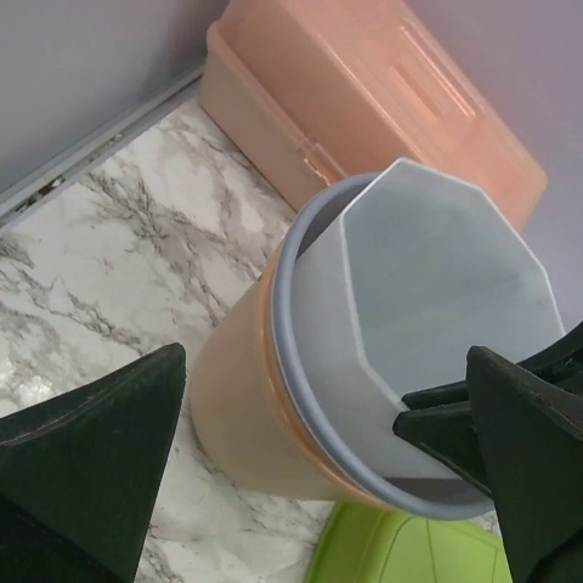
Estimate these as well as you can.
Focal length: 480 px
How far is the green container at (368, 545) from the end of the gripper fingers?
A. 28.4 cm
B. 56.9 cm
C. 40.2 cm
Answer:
C.
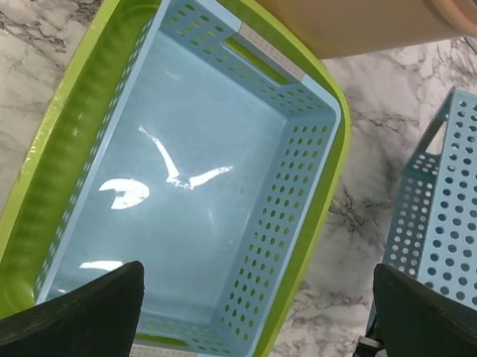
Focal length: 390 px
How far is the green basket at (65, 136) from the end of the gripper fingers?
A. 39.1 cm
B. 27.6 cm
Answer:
B.
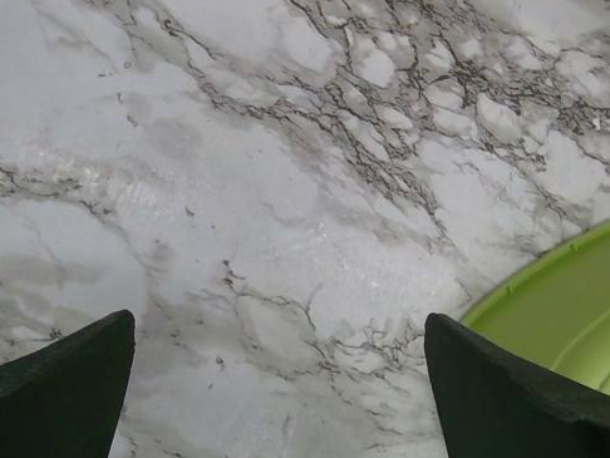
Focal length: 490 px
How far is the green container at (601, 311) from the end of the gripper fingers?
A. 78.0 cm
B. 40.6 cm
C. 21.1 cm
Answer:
C.
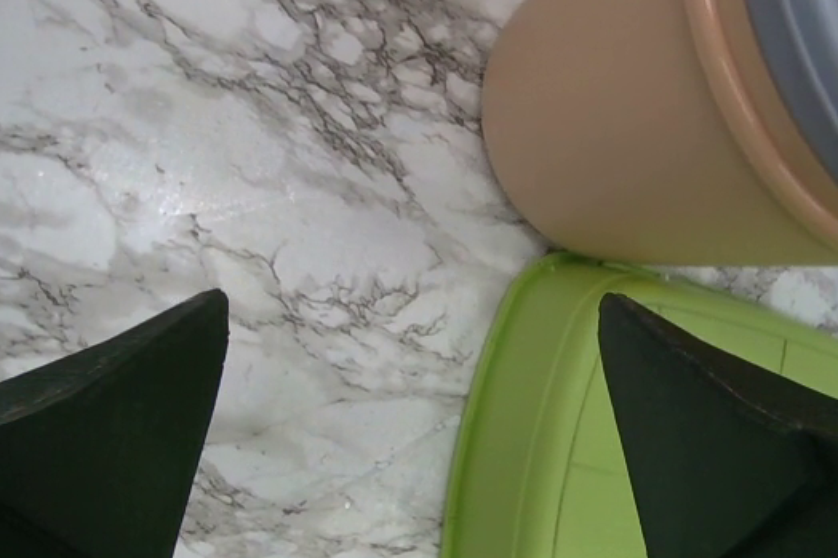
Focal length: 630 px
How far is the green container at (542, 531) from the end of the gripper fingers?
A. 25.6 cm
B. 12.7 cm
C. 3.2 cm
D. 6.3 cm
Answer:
A.
